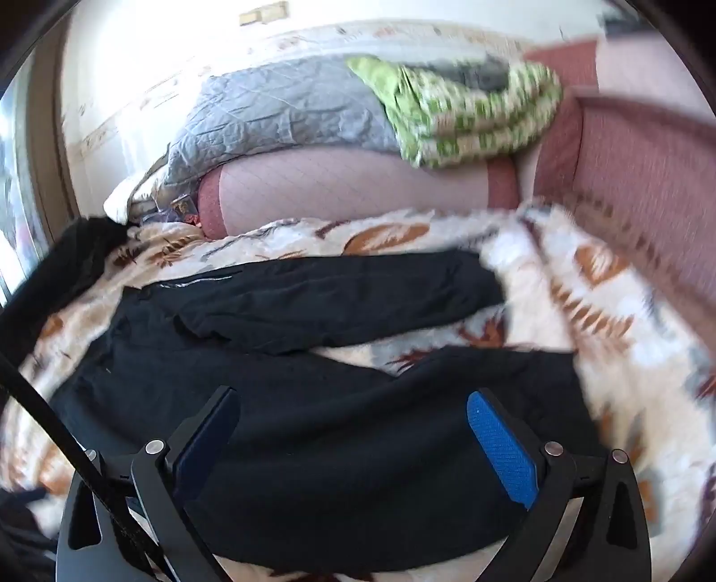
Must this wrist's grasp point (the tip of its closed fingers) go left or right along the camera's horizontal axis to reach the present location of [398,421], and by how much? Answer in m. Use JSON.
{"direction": "right", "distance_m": 0.027}

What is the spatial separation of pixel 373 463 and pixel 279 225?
51.3 cm

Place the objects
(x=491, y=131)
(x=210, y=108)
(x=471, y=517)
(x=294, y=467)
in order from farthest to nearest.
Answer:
(x=210, y=108)
(x=491, y=131)
(x=294, y=467)
(x=471, y=517)

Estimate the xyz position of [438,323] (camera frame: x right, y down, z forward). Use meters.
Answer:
(0.079, 0.013, 0.249)

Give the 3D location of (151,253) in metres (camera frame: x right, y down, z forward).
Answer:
(-0.475, -0.129, 0.508)

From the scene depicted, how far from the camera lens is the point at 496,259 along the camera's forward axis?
0.309 meters

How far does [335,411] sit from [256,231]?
1.632ft

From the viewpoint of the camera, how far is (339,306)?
0.883ft

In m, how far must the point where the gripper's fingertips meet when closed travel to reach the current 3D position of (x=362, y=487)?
0.063

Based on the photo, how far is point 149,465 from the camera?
5.2 cm

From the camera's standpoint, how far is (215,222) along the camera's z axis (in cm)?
58.7

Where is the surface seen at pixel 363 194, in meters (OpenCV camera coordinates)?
(0.021, -0.241, 0.547)

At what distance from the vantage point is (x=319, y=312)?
0.264m

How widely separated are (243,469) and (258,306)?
17.5 cm

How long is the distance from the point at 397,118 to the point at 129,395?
1.982 ft

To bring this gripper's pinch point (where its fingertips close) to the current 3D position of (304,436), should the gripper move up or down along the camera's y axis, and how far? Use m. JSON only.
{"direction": "down", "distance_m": 0.046}

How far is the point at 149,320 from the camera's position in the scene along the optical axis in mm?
263

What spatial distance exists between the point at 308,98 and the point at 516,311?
56.0cm

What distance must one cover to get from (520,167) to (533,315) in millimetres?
520

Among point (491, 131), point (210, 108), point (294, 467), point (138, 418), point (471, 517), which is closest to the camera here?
point (471, 517)

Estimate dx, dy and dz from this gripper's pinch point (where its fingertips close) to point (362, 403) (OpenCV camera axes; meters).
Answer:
(0.005, 0.024, 0.041)

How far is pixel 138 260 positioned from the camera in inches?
19.61

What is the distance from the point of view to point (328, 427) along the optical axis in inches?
6.43

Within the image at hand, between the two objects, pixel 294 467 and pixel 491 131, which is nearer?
pixel 294 467

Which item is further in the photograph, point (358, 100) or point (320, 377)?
point (358, 100)

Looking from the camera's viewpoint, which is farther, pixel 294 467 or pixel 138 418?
pixel 138 418

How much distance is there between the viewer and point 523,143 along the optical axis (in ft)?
1.444
